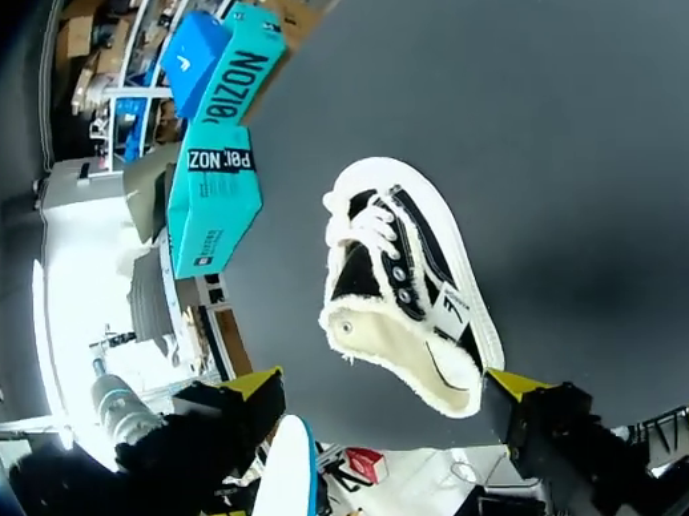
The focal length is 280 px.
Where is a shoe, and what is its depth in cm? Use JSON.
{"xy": [406, 311], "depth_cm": 19.8}
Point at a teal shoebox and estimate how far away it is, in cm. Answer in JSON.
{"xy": [214, 201], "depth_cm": 42.3}
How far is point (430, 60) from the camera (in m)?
0.240
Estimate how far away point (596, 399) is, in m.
0.170
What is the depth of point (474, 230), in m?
0.241
